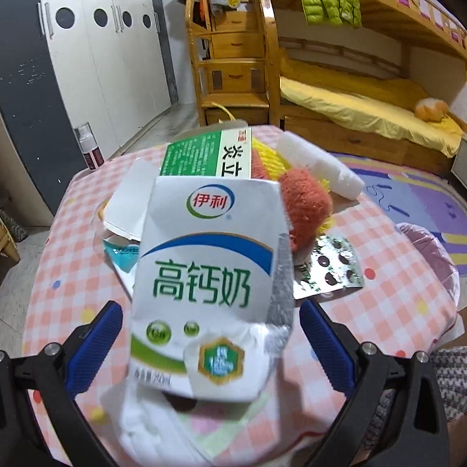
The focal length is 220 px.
[request] What's the grasp width for the crushed white milk carton at [212, 307]?
[reply] 73 mm.
[request] How far into the scene is the crushed white milk carton at [212, 307], counting from the camera?
[reply] 99 mm.
